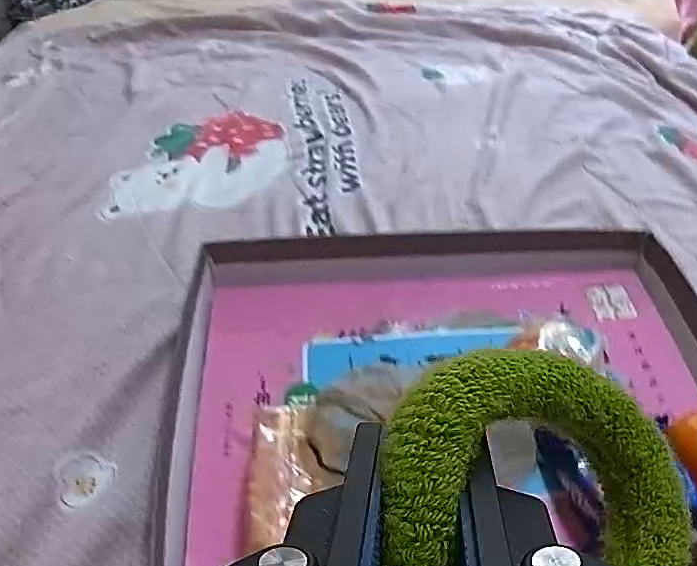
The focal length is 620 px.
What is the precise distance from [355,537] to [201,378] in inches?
10.44

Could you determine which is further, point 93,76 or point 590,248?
point 93,76

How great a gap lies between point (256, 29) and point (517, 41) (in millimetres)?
337

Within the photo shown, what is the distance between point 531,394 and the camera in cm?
10.7

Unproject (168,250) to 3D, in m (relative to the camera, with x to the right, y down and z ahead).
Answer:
(-0.125, -0.022, 0.415)

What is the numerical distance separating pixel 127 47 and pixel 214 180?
1.221ft

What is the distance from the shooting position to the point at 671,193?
18.56 inches

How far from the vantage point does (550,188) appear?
18.72 inches

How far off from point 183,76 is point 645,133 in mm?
489

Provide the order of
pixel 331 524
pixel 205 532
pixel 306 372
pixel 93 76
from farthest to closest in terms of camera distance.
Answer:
pixel 93 76
pixel 306 372
pixel 205 532
pixel 331 524

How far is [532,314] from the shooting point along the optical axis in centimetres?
36.8

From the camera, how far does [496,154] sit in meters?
0.512

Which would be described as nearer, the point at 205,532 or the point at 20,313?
the point at 205,532

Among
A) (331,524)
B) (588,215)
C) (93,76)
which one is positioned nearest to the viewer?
(331,524)

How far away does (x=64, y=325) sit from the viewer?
0.362 m

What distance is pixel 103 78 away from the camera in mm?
641

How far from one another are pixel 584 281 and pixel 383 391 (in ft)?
0.628

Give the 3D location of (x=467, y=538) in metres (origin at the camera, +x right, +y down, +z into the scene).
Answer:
(0.017, 0.037, 0.083)

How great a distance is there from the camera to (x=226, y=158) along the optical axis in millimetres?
505

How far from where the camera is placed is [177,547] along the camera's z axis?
0.250 meters

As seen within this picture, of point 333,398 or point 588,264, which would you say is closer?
point 333,398

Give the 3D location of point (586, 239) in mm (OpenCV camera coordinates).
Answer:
(159, -29, 392)

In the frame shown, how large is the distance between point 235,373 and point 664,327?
0.263 meters
